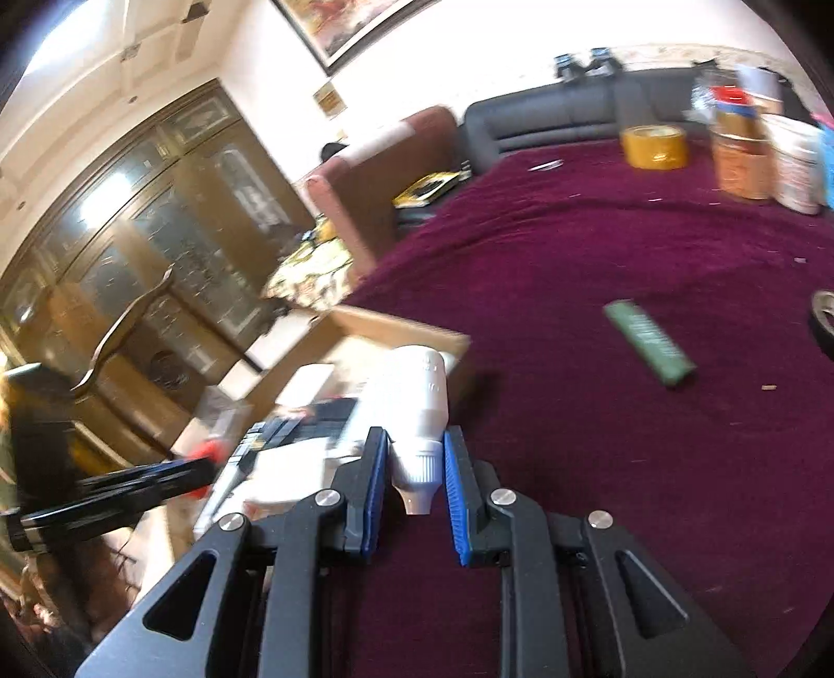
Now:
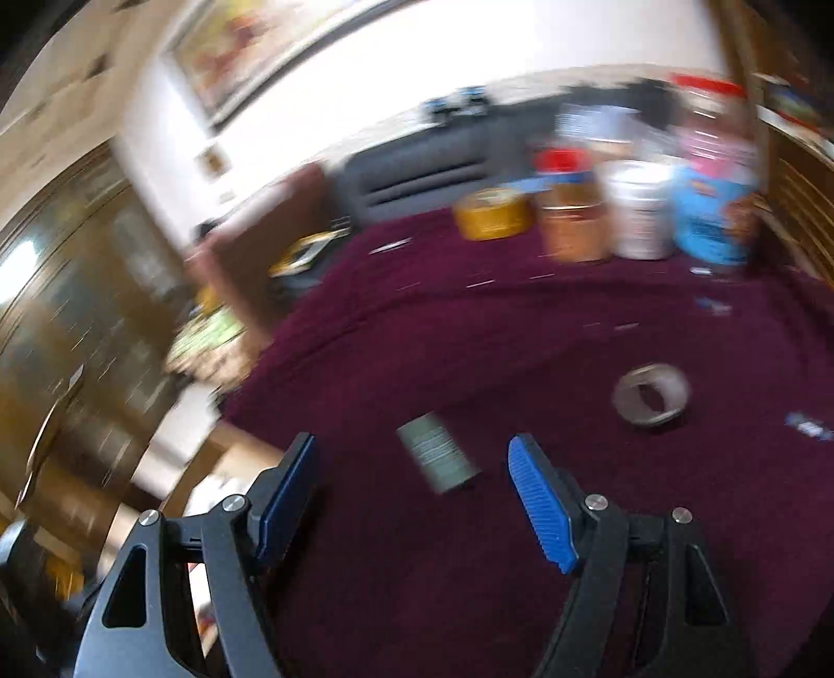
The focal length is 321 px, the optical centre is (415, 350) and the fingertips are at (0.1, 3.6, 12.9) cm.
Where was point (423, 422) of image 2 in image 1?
[625, 307]
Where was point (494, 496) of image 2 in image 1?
[725, 390]
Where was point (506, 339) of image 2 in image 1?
[693, 246]
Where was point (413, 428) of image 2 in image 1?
[618, 309]
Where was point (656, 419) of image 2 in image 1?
out of view
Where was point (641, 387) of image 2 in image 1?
[826, 313]
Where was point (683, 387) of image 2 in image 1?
out of view
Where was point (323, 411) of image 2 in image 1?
[484, 295]
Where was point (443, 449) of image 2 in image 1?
[655, 336]
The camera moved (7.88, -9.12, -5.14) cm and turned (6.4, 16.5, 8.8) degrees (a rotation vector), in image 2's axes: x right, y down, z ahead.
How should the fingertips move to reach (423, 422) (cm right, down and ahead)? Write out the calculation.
Same point in image 1: (625, 307)
Lens distortion: too large to triangulate
Depth ≈ 29.3 cm
Right of the camera = (x - centre x) * depth / focal length = (423 - 415) * 29.3 / 321 = 0.7 cm
Down from the camera = (y - centre y) * depth / focal length = (422 - 350) * 29.3 / 321 = 6.6 cm
From the fingertips = (right, down, depth) - fingertips = (0.7, 6.6, 29.3) - (0.1, 3.6, 12.9) = (0.6, 3.0, 16.4) cm
Would the fingertips close on that exact spot? no
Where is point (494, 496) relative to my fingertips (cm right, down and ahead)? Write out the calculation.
Same point in image 1: (725, 390)
Lens distortion: too large to triangulate
Depth ≈ 22.2 cm
Right of the camera ≈ 6.1 cm
Down from the camera ≈ 11.1 cm
From the fingertips = (right, down, depth) - fingertips = (6.1, 11.1, 22.2) - (0.1, 3.6, 12.9) = (6.0, 7.5, 9.3) cm
Would the fingertips close on that exact spot? no
